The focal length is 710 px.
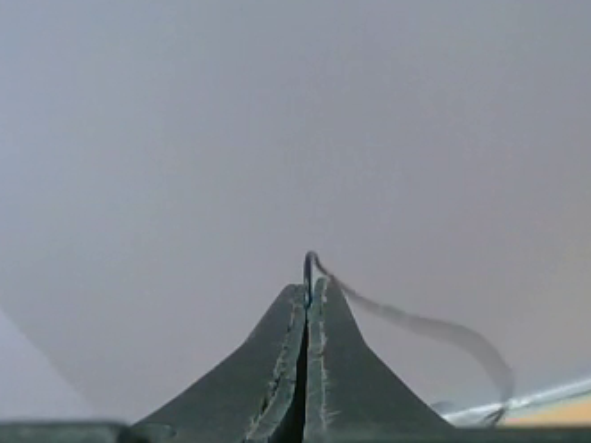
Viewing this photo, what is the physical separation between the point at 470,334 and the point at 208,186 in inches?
14.32

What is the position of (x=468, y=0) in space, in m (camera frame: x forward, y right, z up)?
(0.648, 0.162, 0.206)

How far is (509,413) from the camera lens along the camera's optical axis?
85.9 centimetres

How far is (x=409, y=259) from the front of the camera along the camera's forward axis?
0.820 meters

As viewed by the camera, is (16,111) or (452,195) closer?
(452,195)

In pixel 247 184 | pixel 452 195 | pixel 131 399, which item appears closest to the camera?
pixel 452 195

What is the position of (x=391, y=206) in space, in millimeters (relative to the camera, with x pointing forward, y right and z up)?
(787, 108, 17)

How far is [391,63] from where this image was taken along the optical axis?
2.297 feet

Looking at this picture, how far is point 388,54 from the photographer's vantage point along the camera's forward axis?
2.283 ft

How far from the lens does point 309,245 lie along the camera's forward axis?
84.7cm

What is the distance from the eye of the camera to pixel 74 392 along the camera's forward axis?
1.113 metres

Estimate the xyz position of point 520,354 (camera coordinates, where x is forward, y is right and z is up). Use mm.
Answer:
(850, 275, -162)

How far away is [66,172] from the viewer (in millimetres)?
884

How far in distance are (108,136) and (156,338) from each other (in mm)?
311

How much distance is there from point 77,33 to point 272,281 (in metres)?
0.367

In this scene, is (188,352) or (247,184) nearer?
(247,184)

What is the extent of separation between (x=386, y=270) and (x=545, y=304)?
0.188 meters

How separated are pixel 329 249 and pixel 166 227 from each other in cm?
20.8

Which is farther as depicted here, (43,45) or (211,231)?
(211,231)

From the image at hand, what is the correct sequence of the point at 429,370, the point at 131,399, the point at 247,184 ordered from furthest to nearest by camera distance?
1. the point at 131,399
2. the point at 429,370
3. the point at 247,184

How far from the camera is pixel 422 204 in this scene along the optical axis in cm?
77.7

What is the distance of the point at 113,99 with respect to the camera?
31.85 inches

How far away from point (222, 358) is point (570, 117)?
56.5cm
